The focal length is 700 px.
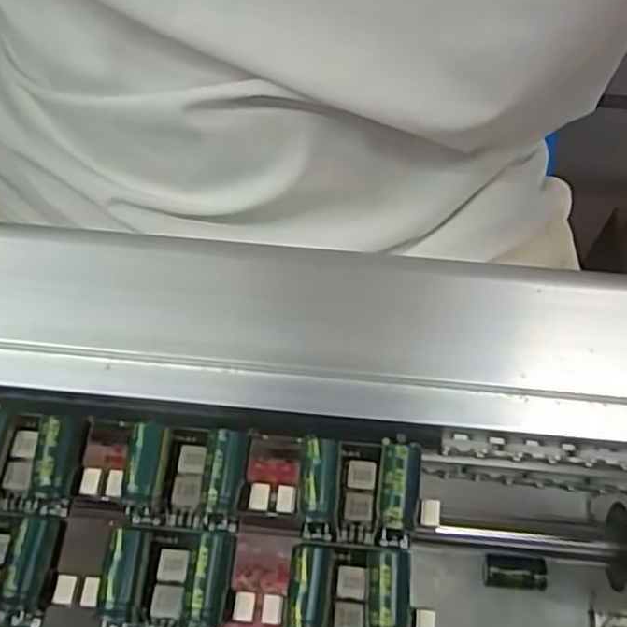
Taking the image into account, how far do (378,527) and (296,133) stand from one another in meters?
0.204

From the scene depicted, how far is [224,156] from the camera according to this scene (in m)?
0.327

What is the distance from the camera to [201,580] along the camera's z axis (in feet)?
0.531

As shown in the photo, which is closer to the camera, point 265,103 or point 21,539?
point 21,539

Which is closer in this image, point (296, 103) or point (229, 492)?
point (229, 492)

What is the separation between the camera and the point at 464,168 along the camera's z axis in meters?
0.358

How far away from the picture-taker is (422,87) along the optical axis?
0.907ft

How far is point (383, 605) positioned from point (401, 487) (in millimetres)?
27

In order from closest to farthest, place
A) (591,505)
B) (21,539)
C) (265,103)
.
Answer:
(21,539)
(591,505)
(265,103)

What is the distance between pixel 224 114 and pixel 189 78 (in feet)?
0.069

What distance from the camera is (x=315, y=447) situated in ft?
0.568

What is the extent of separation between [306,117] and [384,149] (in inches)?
1.68

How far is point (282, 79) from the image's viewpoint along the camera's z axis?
0.294 meters

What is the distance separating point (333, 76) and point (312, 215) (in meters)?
0.077

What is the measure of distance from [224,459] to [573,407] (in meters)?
0.138

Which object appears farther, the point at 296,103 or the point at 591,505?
the point at 296,103

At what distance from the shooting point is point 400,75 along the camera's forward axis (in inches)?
10.89

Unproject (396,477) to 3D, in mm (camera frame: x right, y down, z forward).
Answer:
(21, 40, 169)

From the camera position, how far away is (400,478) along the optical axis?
0.169 metres

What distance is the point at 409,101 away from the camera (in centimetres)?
28.3

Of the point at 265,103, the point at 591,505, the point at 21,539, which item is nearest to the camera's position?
the point at 21,539

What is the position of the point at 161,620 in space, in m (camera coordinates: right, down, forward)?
(-0.035, 0.072, 0.166)

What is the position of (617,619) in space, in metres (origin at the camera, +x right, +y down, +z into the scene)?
(0.112, 0.112, 0.249)
